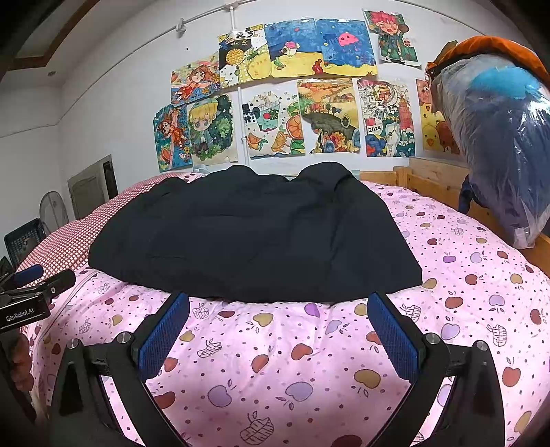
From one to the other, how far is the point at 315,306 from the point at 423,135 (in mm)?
1010

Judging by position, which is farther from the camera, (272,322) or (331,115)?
(331,115)

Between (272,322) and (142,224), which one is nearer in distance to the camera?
(272,322)

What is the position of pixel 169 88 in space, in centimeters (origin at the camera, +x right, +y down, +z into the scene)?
(-60.3, -81.0, 86.8)

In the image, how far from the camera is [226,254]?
23.4 cm

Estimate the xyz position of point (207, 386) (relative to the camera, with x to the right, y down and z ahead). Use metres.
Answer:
(-0.050, 0.112, 0.117)

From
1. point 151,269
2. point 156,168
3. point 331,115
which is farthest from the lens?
point 156,168

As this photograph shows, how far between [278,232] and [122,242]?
0.253 metres

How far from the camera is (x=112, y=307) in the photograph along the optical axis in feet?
0.699

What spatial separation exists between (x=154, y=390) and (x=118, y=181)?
155.3cm

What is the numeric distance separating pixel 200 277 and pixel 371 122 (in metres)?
0.939

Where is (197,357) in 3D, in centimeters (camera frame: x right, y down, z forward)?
(-6.6, 10.4, 14.4)

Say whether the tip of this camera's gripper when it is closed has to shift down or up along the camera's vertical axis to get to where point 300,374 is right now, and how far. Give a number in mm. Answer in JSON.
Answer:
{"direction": "down", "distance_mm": 69}

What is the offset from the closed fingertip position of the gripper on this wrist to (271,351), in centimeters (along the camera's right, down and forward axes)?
(-0.6, 6.1, 2.5)

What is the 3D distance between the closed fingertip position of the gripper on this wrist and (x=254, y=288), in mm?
102

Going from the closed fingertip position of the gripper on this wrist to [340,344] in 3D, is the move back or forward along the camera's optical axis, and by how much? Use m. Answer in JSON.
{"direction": "forward", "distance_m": 0.024}

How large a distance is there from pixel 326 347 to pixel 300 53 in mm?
1081

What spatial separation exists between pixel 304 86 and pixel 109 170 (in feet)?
4.526

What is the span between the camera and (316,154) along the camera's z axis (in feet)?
2.958

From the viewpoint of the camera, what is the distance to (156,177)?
628mm

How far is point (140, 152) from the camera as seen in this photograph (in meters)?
1.050

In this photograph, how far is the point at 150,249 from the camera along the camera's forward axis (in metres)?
0.256

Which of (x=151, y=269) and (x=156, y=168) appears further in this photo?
(x=156, y=168)

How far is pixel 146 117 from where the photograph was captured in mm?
953

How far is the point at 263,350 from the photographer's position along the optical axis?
15.6 centimetres

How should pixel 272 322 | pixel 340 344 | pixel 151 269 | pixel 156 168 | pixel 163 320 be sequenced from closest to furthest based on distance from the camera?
1. pixel 163 320
2. pixel 340 344
3. pixel 272 322
4. pixel 151 269
5. pixel 156 168

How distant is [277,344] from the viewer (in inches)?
6.29
